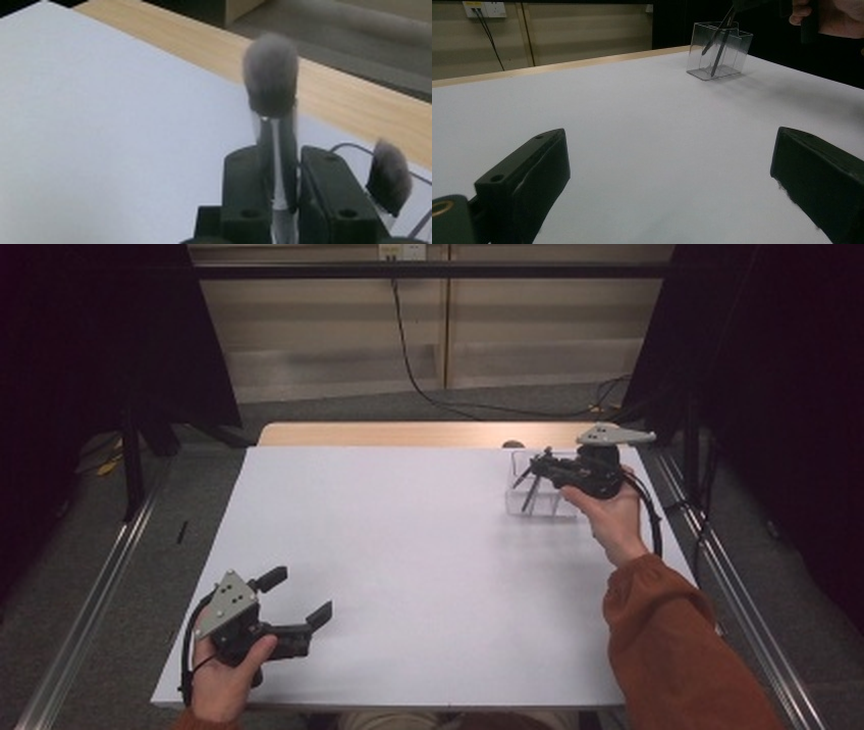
Operator: How far apart are the surface at (x=4, y=75) and the makeup brush at (x=273, y=87) in real space, point to point (m)? Answer in JSON.
Robot: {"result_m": 0.433}
Operator: How far is it from the surface at (x=237, y=1) over to the surface at (x=223, y=23) (m)? Answer in JSON.
Robot: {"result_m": 0.525}
Operator: Which has the larger distance to the camera, the makeup brush at (x=273, y=87) or the surface at (x=4, y=75)? Answer in JSON.
Robot: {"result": "surface at (x=4, y=75)"}
Operator: More than 2.2m between the camera and the surface at (x=358, y=47)? Answer in JSON.
Robot: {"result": false}
Operator: I need to know: is the surface at (x=277, y=184) nearer the camera than the surface at (x=237, y=1) is? Answer in JSON.
Robot: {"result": true}
Operator: is the surface at (x=364, y=211) further away than 0.031m from cam
Answer in JSON.
Robot: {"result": true}
Operator: Tell me if the surface at (x=223, y=23) is beyond 0.66m from the camera. Answer in JSON.
Robot: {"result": true}
